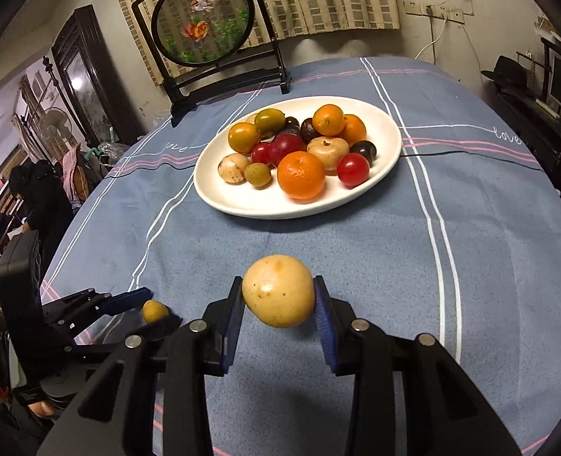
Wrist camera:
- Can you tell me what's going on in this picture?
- Black gripper fingers hold a round yellow fruit above a table with a blue-grey striped cloth, with a white dish of assorted fruit behind it.
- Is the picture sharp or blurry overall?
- Mostly sharp and clear
- camera to the point at (x=184, y=373) distance pls
Answer in a sentence.
- I'd say 5.1 centimetres.
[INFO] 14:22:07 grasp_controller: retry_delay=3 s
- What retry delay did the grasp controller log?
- 3 s
- Distance from camera: which is greater, the point at (x=204, y=159) or the point at (x=386, y=58)? Answer in a sentence.
- I think the point at (x=386, y=58).
- Say the depth of the pale yellow round fruit at pixel (x=278, y=291). Answer in a sentence.
- It's 9.8 centimetres away.
- How much farther into the scene does the point at (x=392, y=91) lie than the small yellow-orange fruit at pixel (x=155, y=311)? Answer in a sentence.
- The point at (x=392, y=91) is farther by 15.8 centimetres.
